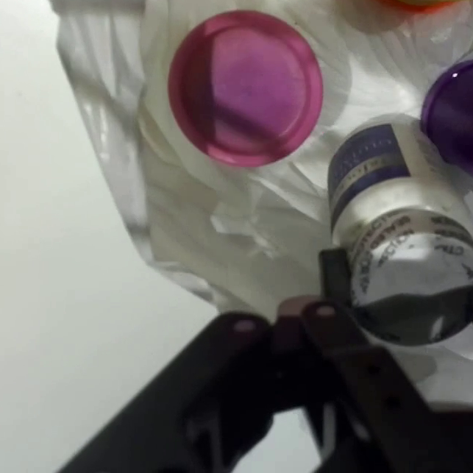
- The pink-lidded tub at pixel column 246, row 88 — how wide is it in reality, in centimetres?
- 5.0 centimetres.
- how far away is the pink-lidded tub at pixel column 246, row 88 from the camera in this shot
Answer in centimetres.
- 17.8 centimetres.
